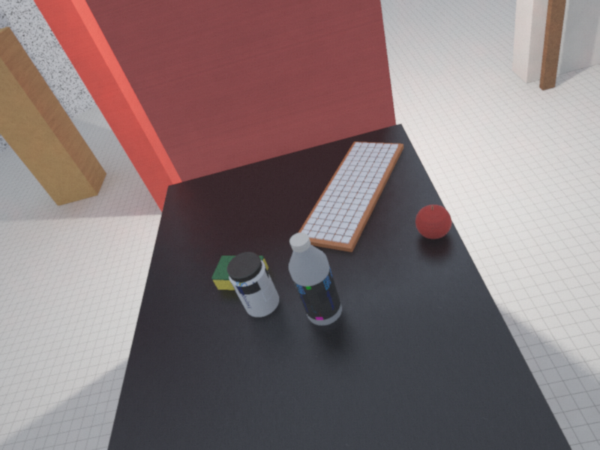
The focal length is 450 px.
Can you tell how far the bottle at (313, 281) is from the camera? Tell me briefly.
718 mm or so.
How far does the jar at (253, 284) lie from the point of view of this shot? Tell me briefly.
It's about 779 mm away.
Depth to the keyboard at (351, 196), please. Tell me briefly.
Roughly 1006 mm from the viewpoint.
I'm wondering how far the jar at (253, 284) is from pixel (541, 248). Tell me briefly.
roughly 1191 mm
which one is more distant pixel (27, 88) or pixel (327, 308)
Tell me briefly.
I'd go with pixel (27, 88).
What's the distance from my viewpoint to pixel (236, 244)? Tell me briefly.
Maybe 1012 mm.
